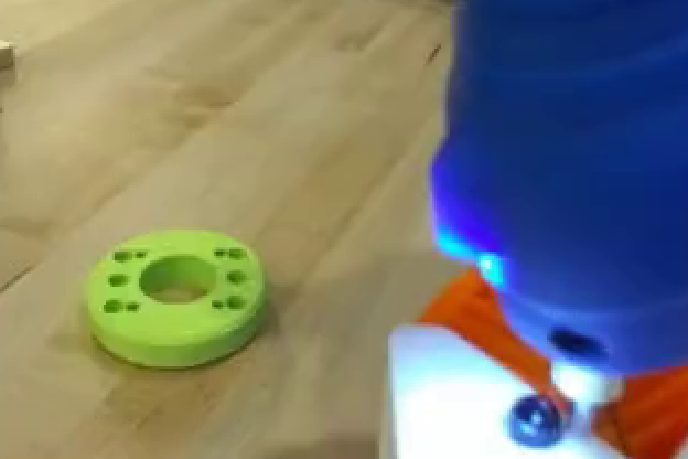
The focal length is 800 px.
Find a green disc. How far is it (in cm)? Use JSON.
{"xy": [177, 296], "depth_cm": 41.3}
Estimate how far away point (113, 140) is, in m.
0.541
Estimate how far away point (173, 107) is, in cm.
58.4
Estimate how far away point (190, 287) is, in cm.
41.5
